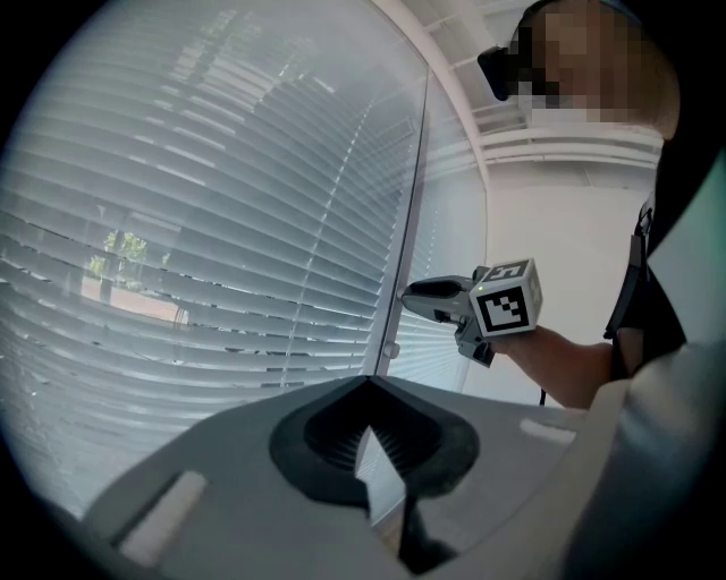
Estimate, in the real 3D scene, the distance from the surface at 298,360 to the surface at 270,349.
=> Measured in 3D, the distance from the surface at 298,360 to the surface at 270,349 is 1.7 inches.
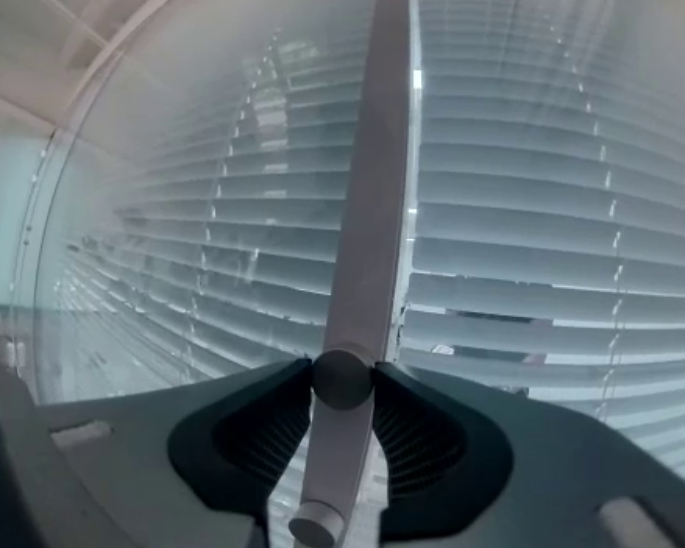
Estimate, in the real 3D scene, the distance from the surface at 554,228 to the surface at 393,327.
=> Measured in 3D, the distance from the surface at 554,228 to the surface at 393,327 is 4.8 inches.
